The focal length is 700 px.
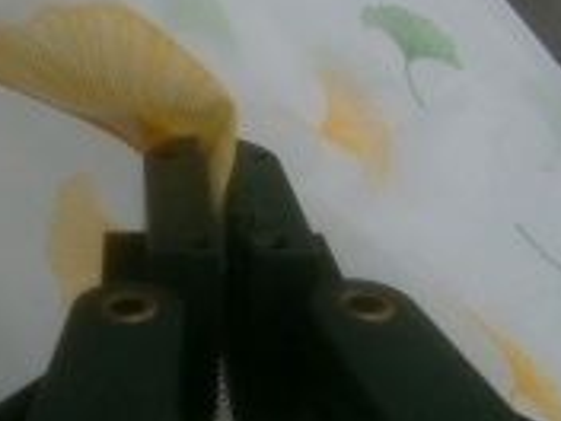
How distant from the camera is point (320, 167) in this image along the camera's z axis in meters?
0.27

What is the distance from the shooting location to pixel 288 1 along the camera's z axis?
0.30 metres

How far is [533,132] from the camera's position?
355 mm

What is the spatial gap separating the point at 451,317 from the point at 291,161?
0.266 feet

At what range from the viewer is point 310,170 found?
269 millimetres

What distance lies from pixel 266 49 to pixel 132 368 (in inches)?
9.27

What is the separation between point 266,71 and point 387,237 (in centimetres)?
7.9

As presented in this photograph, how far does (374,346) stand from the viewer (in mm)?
68

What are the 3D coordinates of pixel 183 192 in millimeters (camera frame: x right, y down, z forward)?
(-13, -2, 91)

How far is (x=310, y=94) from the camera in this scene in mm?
286

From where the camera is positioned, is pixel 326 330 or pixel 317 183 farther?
pixel 317 183

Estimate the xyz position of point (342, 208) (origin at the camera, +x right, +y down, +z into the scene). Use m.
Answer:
(0.022, -0.001, 0.269)

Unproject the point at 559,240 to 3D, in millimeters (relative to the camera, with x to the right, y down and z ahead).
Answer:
(116, 12, 329)

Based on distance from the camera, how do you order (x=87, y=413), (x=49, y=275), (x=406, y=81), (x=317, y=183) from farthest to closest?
(x=406, y=81) > (x=317, y=183) > (x=49, y=275) > (x=87, y=413)

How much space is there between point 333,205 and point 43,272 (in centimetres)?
11.4

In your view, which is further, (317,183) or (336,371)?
(317,183)

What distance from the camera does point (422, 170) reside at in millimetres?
302

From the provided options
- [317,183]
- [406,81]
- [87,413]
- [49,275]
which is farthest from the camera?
[406,81]

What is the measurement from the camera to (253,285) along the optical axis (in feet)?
0.26

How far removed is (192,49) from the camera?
262 mm

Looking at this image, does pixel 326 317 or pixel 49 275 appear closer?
pixel 326 317

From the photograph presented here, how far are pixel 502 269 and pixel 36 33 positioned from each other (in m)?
0.23

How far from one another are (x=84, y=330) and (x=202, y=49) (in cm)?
21.1
